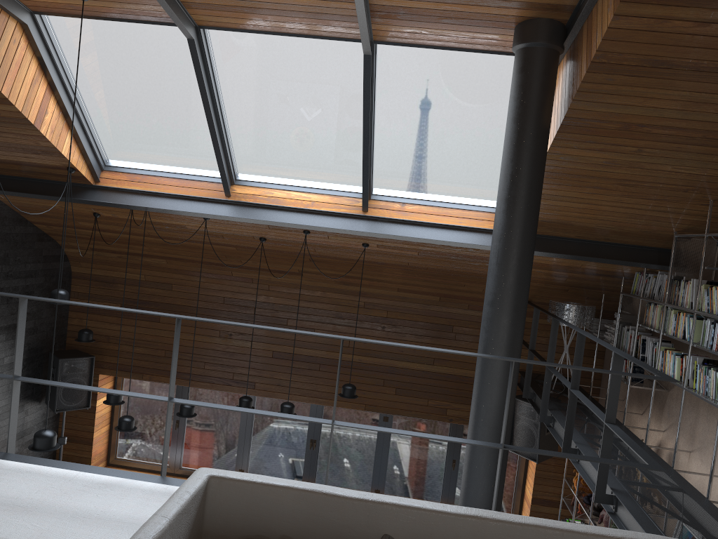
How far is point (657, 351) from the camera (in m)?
5.455
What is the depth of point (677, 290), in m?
5.220
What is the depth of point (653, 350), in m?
5.595
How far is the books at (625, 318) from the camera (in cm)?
645.1
